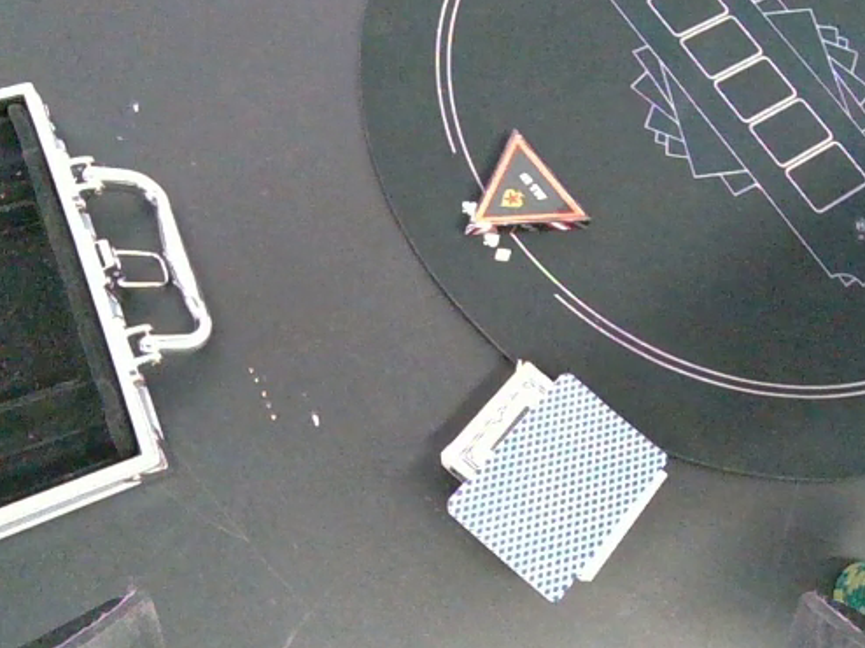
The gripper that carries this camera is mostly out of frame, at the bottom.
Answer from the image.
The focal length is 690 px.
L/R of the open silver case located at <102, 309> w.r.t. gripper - left
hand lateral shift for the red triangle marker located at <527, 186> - right by 2.6 centimeters
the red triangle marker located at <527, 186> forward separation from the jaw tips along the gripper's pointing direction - 31.7 centimeters
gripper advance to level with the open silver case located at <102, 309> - 22.1 centimeters
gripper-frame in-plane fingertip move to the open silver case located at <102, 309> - left by 17.0 centimeters, down by 2.4 centimeters
